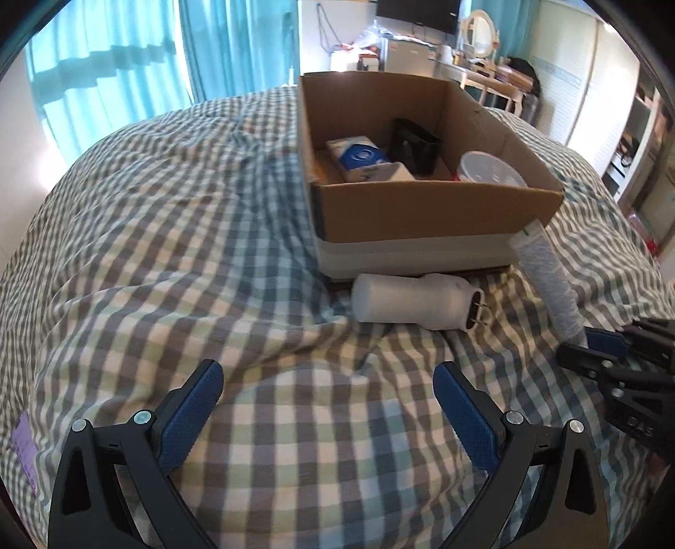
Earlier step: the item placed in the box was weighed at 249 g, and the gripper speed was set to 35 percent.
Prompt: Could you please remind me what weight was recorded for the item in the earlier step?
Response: The recorded weight was 249 g.

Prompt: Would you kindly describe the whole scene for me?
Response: A bed with a checked cover fills most of the view, with an open box of assorted items and a pale cylindrical object on it. Black gripper fingers with blue pads reach in from the bottom, and another dark gripper is at the right near a whitish, tube-like object. Behind the bed are bright turquoise curtains and some furniture.

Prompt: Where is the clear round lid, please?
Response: In the open box, on the right

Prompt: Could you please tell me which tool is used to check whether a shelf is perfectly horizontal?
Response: A spirit level

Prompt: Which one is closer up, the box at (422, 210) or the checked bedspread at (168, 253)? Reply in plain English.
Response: The box.

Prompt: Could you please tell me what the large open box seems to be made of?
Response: Brown cardboard

